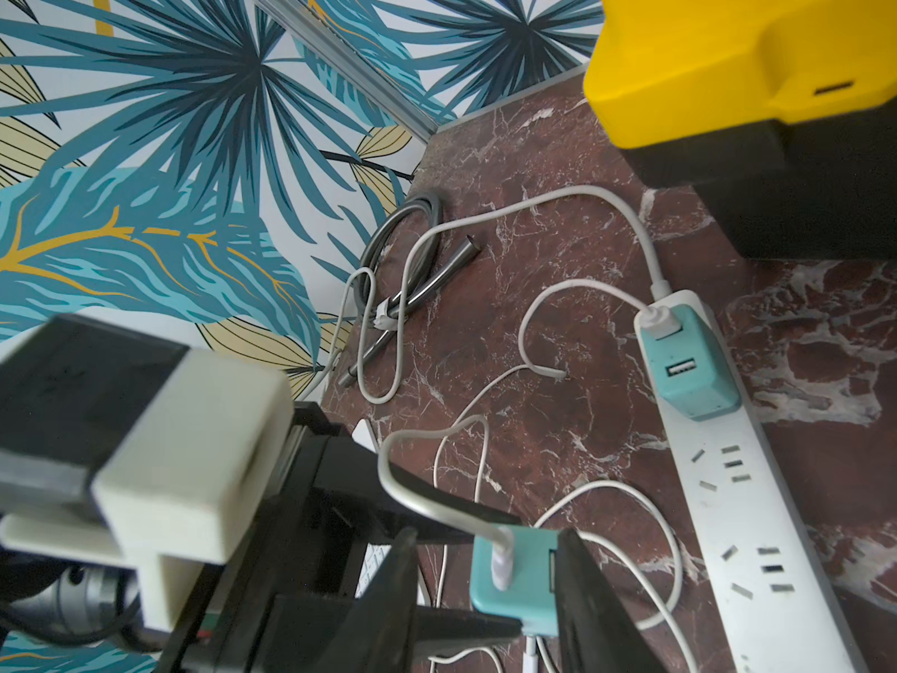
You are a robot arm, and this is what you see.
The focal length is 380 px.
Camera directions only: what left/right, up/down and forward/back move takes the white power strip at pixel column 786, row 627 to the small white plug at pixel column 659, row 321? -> 1.8 in left, 4.6 in up and 0.6 in forward
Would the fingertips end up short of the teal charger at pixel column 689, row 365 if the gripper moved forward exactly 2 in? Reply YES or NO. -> YES
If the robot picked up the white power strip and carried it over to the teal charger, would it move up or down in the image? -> up
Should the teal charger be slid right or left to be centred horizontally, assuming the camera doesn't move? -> left
